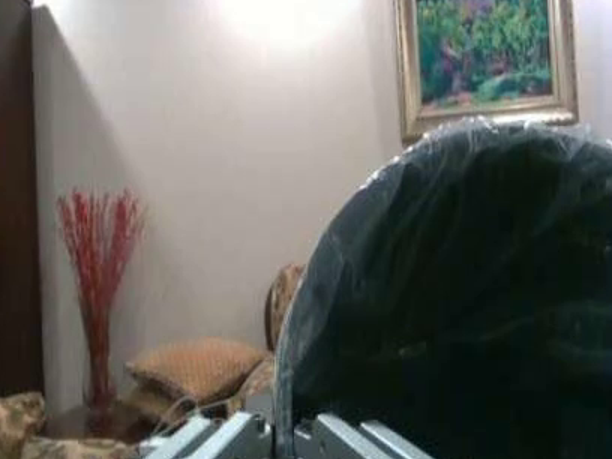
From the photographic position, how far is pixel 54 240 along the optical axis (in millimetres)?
2323

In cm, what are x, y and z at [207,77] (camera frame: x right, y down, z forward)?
(-49.2, -56.8, 239.7)

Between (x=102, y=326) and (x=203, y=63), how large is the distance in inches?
42.15

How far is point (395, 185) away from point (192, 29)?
2341mm

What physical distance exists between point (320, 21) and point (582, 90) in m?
1.255

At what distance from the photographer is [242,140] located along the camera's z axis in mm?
2383

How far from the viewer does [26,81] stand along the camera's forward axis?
2.267 meters

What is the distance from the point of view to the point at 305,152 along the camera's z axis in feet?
7.838

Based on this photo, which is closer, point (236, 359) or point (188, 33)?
point (236, 359)

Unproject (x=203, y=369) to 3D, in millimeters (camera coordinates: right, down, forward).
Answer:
(-391, 399, 1809)

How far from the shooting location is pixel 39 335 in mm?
2266

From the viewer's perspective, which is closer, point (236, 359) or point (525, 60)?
point (236, 359)

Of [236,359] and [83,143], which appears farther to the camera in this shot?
[83,143]

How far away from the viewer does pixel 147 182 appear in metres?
2.357

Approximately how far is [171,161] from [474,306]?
87.19 inches

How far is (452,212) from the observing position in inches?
11.71

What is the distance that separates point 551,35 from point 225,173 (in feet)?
5.275

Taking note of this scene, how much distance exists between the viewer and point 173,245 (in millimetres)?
2341

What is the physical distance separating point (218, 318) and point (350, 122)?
3.140 ft

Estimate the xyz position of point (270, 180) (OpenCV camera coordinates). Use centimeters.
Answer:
(-17.7, -17.8, 237.4)

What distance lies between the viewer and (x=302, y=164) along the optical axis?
7.823 ft
